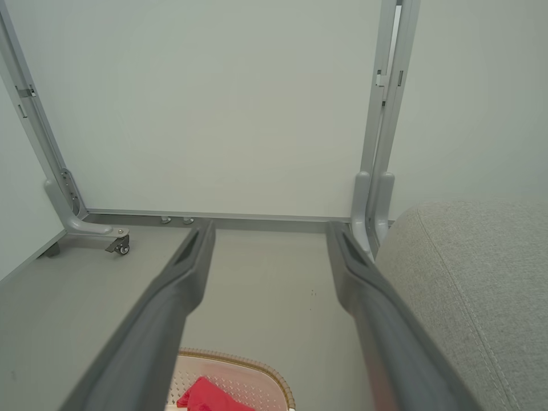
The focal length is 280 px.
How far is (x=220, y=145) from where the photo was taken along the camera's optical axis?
80.6cm

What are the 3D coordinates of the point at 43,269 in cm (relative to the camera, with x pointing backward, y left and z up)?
(-82.3, 72.0, -20.2)

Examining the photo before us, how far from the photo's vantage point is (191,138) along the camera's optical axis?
0.80 meters

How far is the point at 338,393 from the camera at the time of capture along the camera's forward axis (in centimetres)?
52.1

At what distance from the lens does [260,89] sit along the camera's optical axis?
2.363 ft

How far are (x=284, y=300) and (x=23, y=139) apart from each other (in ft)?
2.67

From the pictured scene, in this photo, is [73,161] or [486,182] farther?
[73,161]

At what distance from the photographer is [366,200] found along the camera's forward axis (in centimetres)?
83.8

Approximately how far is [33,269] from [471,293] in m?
1.10

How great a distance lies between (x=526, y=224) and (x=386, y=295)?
41.0 centimetres

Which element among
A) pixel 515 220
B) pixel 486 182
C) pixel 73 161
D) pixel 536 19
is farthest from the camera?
pixel 73 161

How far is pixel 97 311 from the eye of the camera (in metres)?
0.69

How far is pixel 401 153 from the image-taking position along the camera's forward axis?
2.525 feet

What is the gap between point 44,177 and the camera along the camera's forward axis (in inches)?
30.24

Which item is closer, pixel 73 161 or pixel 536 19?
pixel 536 19

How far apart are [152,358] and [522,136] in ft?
3.09

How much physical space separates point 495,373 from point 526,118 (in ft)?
2.35

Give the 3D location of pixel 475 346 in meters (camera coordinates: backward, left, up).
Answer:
(-0.260, -0.185, -0.130)

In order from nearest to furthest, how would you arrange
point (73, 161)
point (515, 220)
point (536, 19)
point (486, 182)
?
point (515, 220) < point (536, 19) < point (486, 182) < point (73, 161)

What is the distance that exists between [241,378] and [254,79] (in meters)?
0.66

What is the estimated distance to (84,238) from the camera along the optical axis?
2.960ft

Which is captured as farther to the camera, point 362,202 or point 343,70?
point 362,202

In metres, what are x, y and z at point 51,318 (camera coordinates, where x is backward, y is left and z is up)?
(-0.667, 0.566, -0.289)
